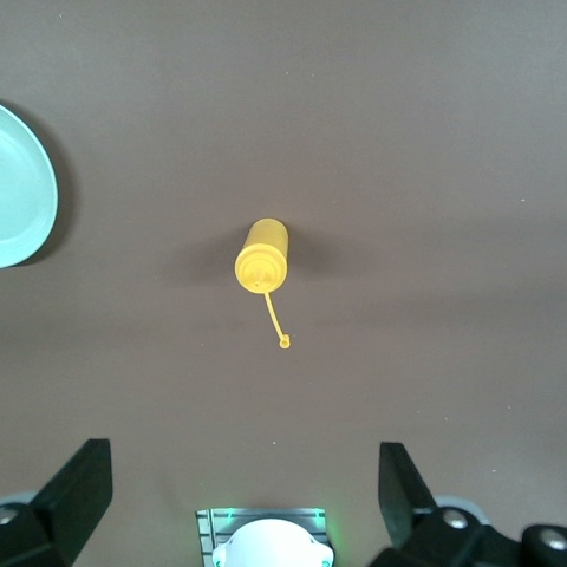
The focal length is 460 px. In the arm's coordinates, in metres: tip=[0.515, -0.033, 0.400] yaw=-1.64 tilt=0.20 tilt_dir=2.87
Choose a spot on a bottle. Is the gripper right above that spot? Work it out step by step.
Bottle: pixel (262, 258)
Where the gripper would land: (275, 265)
Offset right in the image: about -0.011 m
Offset up in the image: about 0.005 m
Image right, in the arm's axes = (cos(yaw), sin(yaw)) = (cos(-1.64), sin(-1.64)) = (-0.069, -0.998)
Image up, in the arm's axes = (-sin(yaw), cos(yaw)) = (0.998, -0.069)
Move = offset right * image right + offset up * image up = -0.011 * (-0.069, -0.998) + 0.005 * (0.998, -0.069) = (0.006, 0.011) m
Goal = tip + move = (0.515, -0.033) + (0.006, 0.011) = (0.521, -0.022) m
Length of the move = sqrt(0.006^2 + 0.011^2) = 0.013 m
Lined up (within 0.02 m)? 0.013 < 0.02, so yes
